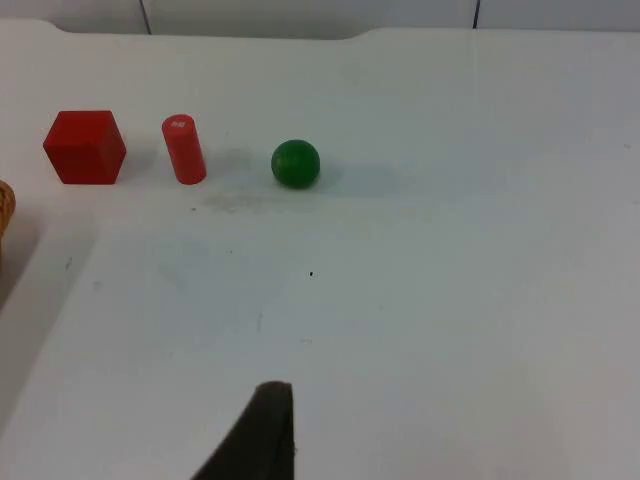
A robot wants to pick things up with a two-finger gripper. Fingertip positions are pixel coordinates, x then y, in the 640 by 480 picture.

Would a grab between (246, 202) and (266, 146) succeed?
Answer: No

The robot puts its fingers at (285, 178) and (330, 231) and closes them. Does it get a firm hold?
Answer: No

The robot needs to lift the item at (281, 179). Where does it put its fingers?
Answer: [[257, 164], [338, 184]]

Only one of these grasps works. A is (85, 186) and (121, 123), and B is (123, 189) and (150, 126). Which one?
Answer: A

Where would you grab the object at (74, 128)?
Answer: [[39, 162], [134, 147]]

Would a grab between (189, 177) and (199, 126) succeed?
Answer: Yes

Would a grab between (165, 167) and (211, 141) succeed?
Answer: Yes

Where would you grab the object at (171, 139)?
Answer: [[157, 157], [212, 145]]

